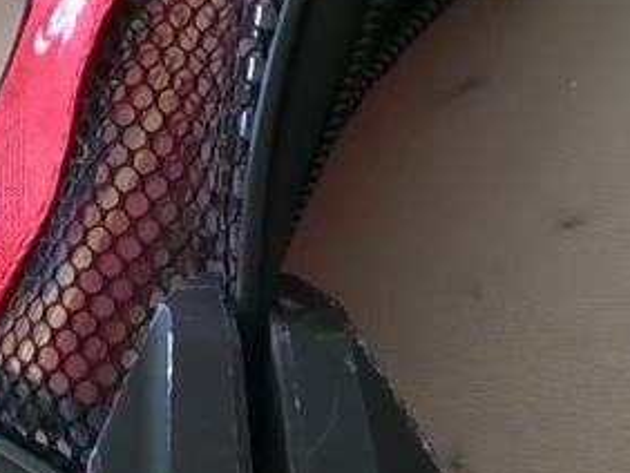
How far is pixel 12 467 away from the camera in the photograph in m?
0.133

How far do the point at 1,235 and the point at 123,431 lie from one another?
0.239 ft

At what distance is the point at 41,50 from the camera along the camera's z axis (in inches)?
6.39

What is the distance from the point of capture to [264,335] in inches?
4.31

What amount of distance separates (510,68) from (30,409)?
9.1cm

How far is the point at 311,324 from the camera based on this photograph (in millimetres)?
104

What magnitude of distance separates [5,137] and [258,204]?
0.241ft

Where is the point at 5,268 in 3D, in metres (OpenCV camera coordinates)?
(-0.052, 0.005, 0.143)

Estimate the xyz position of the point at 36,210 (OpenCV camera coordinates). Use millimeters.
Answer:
(-46, -4, 141)

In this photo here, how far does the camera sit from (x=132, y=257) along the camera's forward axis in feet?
0.430

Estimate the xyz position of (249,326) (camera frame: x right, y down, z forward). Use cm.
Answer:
(-0.8, 1.1, 11.0)

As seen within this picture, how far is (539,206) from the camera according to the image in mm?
127

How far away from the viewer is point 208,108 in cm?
13.3

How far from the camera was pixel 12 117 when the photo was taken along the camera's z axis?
0.163m

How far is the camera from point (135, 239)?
13.2 cm
